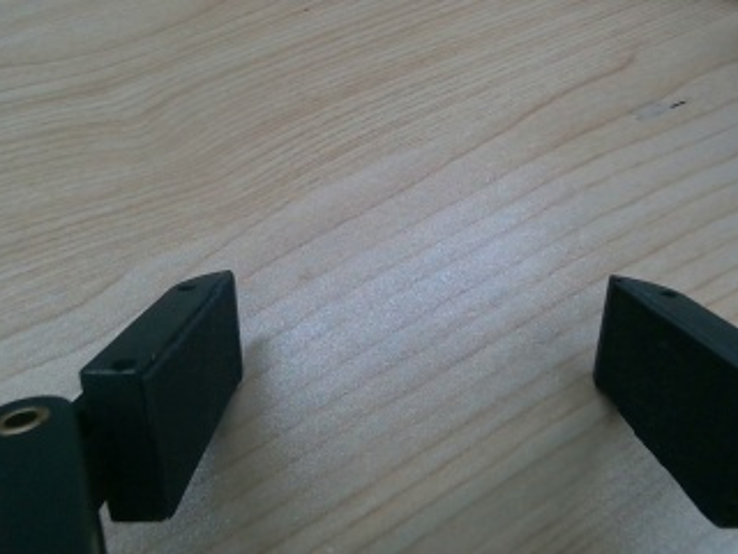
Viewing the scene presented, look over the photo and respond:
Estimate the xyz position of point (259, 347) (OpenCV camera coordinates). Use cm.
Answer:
(-2.3, 1.5, 10.7)

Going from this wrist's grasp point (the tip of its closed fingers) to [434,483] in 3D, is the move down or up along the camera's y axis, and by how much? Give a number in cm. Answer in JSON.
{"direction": "down", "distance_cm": 3.1}

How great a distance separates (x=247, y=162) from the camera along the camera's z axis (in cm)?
13.1

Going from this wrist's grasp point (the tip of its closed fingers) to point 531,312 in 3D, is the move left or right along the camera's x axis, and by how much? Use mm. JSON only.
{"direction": "right", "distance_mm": 26}

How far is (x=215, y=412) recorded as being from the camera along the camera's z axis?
0.08 meters

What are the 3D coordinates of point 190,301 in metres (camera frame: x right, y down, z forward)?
(-0.028, 0.004, 0.078)

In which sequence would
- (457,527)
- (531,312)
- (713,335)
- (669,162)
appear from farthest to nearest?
(669,162)
(531,312)
(457,527)
(713,335)

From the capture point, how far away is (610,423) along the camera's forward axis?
9.9 centimetres

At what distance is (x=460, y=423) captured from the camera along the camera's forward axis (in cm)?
9.9

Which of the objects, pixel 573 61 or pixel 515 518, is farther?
pixel 573 61

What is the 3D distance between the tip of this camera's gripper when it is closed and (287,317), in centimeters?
2.8

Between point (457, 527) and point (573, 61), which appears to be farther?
point (573, 61)

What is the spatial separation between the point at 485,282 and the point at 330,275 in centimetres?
3.5

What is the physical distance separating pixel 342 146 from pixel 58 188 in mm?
73

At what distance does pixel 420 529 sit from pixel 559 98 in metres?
0.12

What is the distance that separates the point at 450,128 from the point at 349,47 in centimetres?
4.4

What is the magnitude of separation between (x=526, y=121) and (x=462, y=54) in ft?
0.10

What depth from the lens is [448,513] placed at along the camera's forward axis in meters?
0.09

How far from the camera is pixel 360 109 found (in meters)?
0.14

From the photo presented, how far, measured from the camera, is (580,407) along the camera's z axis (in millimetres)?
101

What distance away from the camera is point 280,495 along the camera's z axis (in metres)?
0.09

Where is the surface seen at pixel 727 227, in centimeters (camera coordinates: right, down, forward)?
(8.8, -1.2, 12.2)

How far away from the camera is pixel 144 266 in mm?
116

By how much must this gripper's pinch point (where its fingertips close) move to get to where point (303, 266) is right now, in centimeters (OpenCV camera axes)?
(-2.5, -1.0, 0.3)

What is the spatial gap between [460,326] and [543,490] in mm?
36

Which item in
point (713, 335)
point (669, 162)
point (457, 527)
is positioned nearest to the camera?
point (713, 335)

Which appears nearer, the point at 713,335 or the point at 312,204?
the point at 713,335
